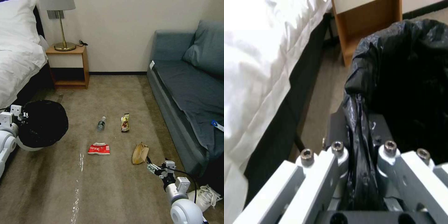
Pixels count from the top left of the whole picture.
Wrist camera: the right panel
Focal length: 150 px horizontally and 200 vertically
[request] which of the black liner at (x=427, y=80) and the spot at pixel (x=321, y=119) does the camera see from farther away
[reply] spot at pixel (x=321, y=119)
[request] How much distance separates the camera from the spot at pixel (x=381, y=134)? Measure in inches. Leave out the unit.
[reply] 4.0
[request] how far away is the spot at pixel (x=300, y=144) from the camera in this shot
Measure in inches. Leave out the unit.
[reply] 24.3
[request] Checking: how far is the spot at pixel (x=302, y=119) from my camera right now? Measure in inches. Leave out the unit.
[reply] 35.7
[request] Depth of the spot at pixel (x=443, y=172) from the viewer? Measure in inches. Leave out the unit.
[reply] 3.0
